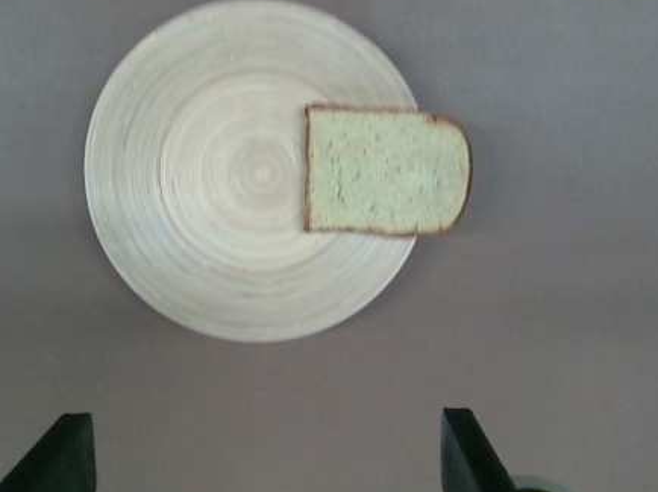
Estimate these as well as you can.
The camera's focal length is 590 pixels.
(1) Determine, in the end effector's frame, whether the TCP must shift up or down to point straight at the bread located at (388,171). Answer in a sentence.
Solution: To aim directly at the bread located at (388,171), the end effector must shift, in its own frame, up.
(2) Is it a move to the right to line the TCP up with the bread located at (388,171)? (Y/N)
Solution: Y
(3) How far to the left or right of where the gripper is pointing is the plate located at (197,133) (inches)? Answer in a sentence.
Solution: Relative to the jaws, the side-to-side position of the plate located at (197,133) is 3.6 inches left.
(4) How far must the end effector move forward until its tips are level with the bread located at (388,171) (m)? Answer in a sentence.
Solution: Measured along the approach axis, the fingertips are short of the bread located at (388,171) by 0.342 metres.
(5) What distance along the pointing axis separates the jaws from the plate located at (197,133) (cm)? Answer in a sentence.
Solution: Projected onto the approach axis, the distance from the fingertips to the plate located at (197,133) comes to 37.9 centimetres.
